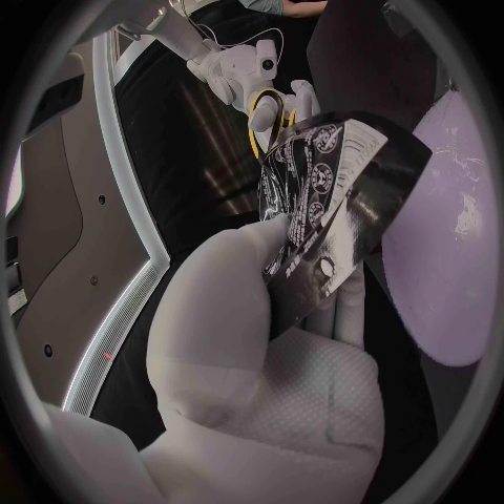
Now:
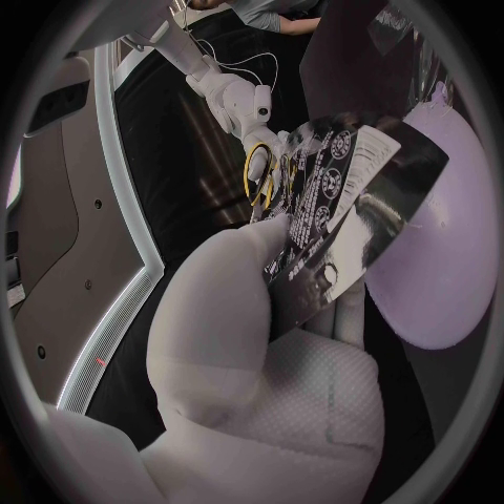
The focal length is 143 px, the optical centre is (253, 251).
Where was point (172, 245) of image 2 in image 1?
[178, 237]
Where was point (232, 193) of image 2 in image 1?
[237, 183]
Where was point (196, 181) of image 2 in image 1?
[201, 171]
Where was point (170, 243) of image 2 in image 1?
[175, 235]
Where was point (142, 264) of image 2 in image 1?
[147, 257]
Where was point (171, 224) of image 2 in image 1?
[176, 216]
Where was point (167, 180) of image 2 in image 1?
[171, 171]
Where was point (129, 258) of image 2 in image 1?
[134, 252]
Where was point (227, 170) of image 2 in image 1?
[231, 159]
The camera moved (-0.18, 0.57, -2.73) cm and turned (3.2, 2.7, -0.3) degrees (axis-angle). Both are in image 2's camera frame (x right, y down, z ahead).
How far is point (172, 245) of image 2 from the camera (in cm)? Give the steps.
In image 1: (178, 237)
Lens distortion: too large to triangulate
Estimated depth ≈ 140.0 cm
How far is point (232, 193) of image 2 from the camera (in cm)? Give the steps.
In image 1: (237, 183)
Lens distortion: too large to triangulate
Estimated depth ≈ 120.1 cm
